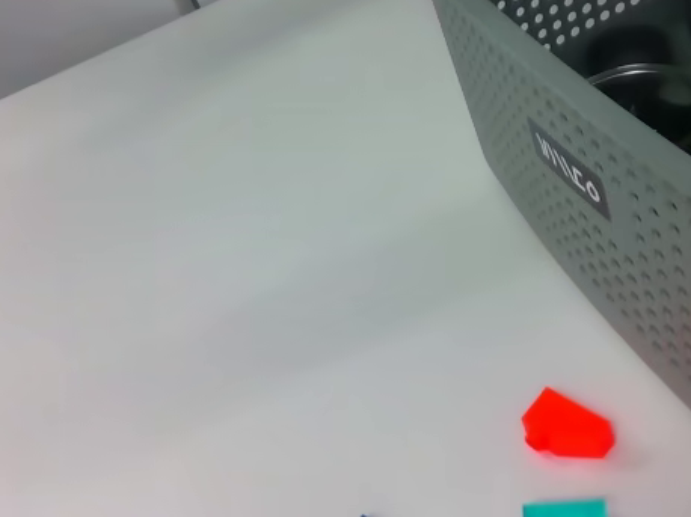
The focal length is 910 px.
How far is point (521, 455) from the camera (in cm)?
38.2
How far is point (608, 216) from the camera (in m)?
0.340
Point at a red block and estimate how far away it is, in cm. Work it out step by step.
Pixel: (568, 422)
Endpoints: (554, 456), (582, 405)
Size in the image = √((582 - 554)² + (456 - 405)²) = 58 px
Physical size ≈ 2.3 cm
Depth = focal length · physical size / size in the image = 910 · 2.3 / 58 = 36.1 cm
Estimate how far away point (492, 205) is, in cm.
49.7
